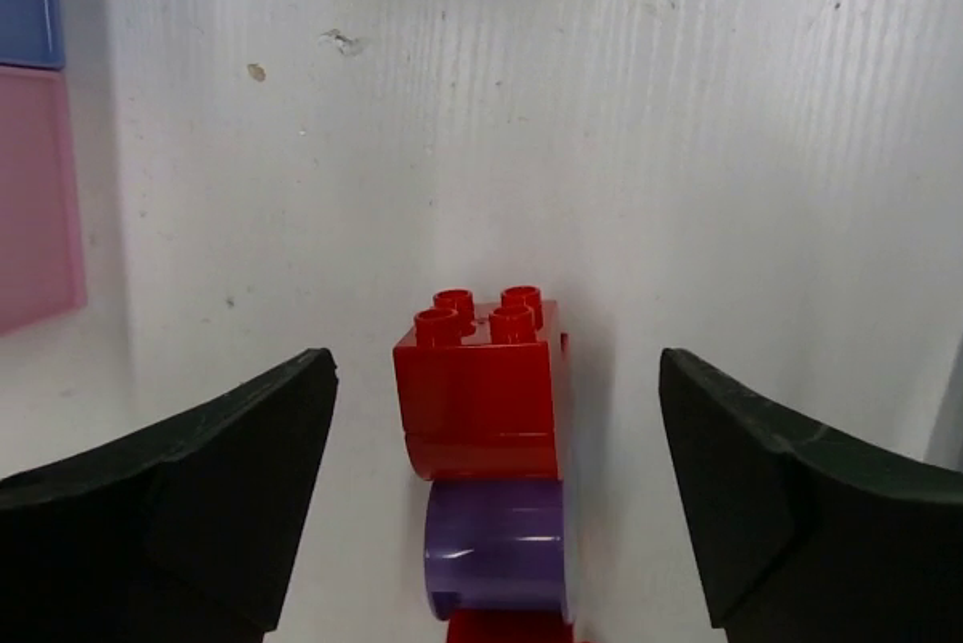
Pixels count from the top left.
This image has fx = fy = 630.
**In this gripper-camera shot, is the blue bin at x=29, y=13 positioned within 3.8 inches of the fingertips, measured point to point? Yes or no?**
no

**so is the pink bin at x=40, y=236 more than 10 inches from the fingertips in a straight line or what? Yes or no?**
no

